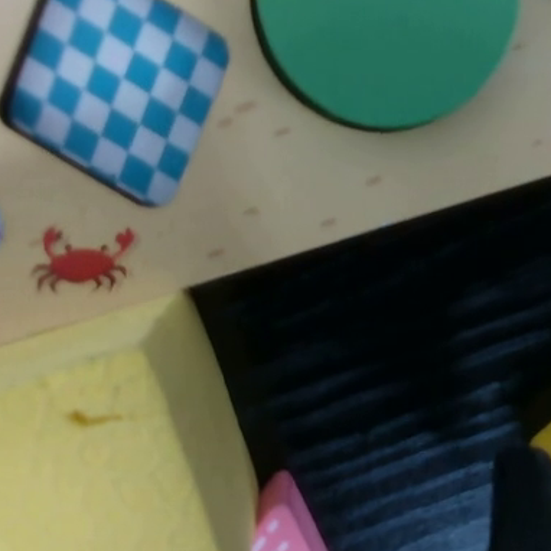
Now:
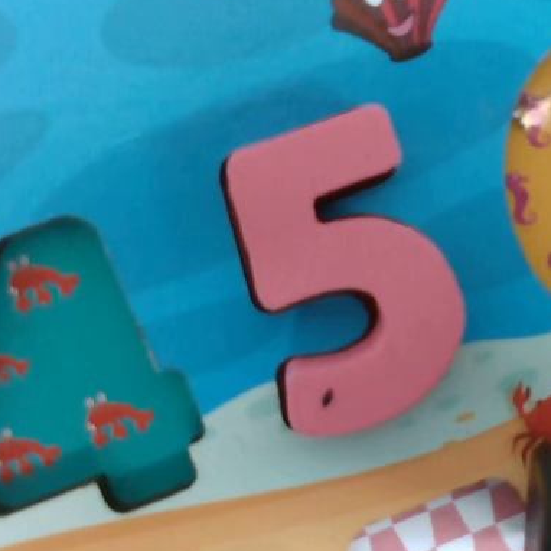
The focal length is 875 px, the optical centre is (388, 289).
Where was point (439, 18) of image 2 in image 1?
out of view
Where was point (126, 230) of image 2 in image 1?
out of view
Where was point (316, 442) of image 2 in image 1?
out of view
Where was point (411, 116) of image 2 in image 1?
out of view
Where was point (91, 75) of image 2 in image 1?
out of view
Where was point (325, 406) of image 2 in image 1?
out of view
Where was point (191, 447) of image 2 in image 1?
out of view
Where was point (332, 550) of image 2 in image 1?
out of view
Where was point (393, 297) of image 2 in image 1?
out of view
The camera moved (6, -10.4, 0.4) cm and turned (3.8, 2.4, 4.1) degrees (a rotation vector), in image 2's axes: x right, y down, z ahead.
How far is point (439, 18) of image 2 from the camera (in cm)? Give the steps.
In image 1: out of view, so can't triangulate
Depth by eye ≈ 11.4 cm
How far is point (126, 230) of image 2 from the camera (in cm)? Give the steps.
In image 1: out of view, so can't triangulate
Depth by eye ≈ 11.1 cm
